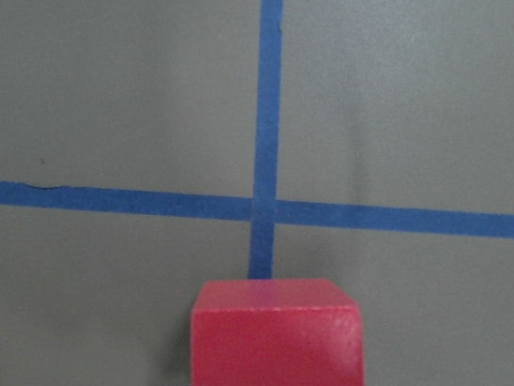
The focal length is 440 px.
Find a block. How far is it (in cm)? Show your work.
Position in the image: (277, 337)
Opposite edges: (191, 337), (362, 337)
Size in the image = 362 - 191 = 171 px
True size: about 5.0 cm
Distance = focal length * true size / size in the image = 440 * 5.0 / 171 = 12.9 cm
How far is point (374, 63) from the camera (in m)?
0.19
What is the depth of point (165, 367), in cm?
17.8
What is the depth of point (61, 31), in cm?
19.7
